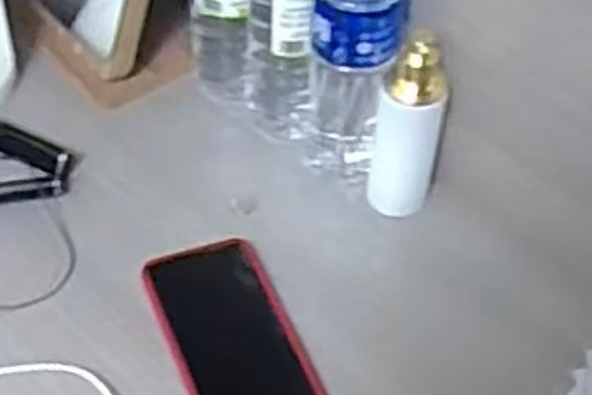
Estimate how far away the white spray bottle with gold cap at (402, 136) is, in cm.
67.9
